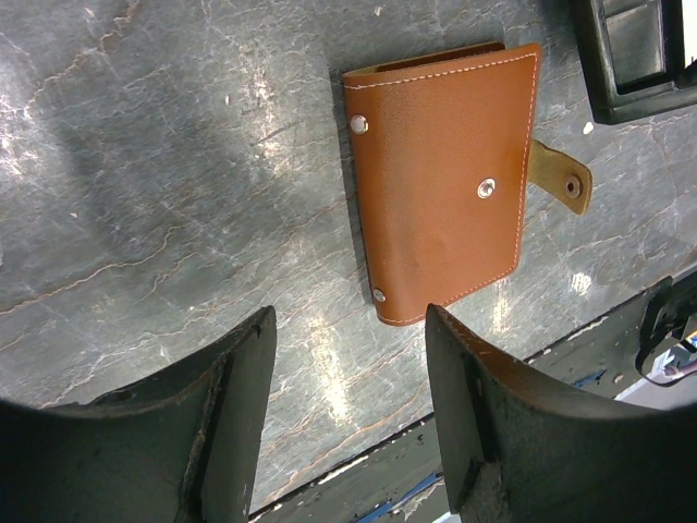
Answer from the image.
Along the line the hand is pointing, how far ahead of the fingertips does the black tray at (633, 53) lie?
81 millimeters forward.
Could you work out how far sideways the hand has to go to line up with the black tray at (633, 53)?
Roughly 107 millimeters right.
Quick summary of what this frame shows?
A brown leather-look wallet or card holder with white stitching and metal snaps lies on a grey marbled surface, with dark gripper fingers at the bottom and part of a black tray at the top right.
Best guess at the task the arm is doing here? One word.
Grasping
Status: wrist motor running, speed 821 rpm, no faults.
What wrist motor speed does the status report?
821 rpm
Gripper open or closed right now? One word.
Open
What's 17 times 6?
102
